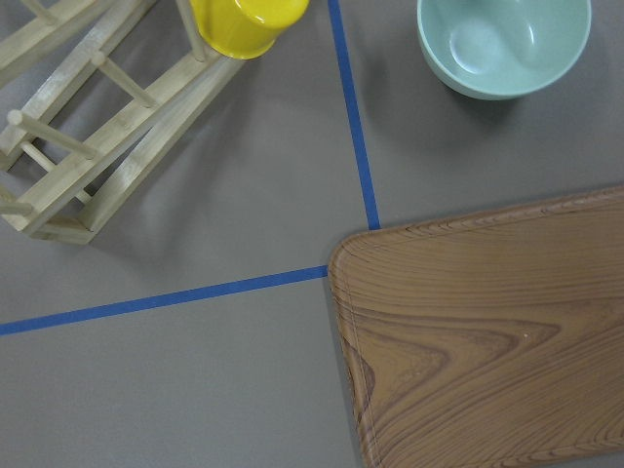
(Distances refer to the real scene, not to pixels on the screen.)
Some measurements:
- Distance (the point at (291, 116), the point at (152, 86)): 11.8cm
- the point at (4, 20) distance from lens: 41.4cm
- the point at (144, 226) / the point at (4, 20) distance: 23.4cm
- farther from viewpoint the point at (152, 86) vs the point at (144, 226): the point at (144, 226)
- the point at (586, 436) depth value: 36.4cm
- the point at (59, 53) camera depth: 40.8cm
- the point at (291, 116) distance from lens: 40.2cm
